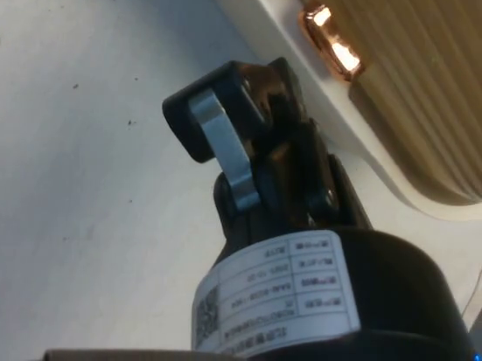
How long does the small copper handle measure from end to end (centimetres)? Answer: 4 cm.
How wide does the small copper handle measure (centimetres)? Answer: 1 cm.
